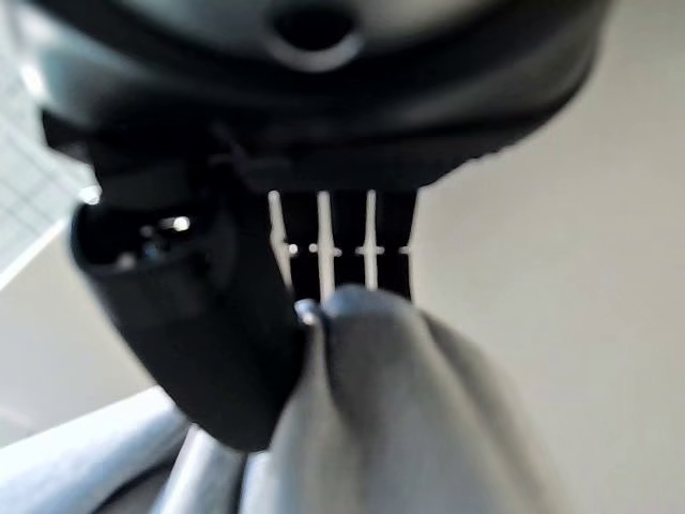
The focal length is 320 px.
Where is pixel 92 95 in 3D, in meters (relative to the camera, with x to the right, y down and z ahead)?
(-0.038, -0.026, 0.049)

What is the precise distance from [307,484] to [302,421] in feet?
0.047

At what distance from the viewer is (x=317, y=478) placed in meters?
0.079

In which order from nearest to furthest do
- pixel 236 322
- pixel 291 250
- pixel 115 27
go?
pixel 115 27
pixel 236 322
pixel 291 250

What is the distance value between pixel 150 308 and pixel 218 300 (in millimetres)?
12

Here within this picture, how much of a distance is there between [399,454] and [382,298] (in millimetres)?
44

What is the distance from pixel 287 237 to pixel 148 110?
8.0 cm

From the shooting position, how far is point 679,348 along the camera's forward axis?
42.5 cm

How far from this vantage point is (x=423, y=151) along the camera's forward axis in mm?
61

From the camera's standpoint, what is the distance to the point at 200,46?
46 mm

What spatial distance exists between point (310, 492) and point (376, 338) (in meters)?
0.041

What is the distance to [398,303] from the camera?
0.101m

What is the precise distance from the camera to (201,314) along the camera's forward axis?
6.2cm

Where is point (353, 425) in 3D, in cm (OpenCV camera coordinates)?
(0.3, 4.1, 8.4)

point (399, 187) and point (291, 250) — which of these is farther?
point (291, 250)

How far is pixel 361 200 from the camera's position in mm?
124

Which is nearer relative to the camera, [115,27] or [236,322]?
[115,27]

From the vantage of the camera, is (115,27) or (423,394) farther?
(423,394)

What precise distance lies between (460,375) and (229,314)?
0.063 m

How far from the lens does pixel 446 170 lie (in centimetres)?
6.6

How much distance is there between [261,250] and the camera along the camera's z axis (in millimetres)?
70

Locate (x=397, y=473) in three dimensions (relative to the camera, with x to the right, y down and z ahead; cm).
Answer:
(1.3, 5.0, 7.8)

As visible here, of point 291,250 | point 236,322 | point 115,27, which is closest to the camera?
point 115,27
